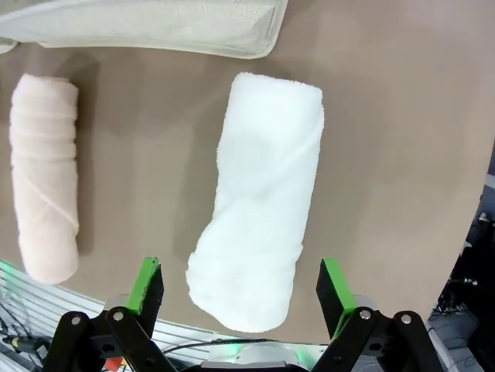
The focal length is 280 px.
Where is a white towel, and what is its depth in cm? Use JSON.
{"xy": [258, 193], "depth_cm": 19.7}
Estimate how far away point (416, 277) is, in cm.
29.6
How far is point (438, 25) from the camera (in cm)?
21.0
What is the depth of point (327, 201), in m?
0.271
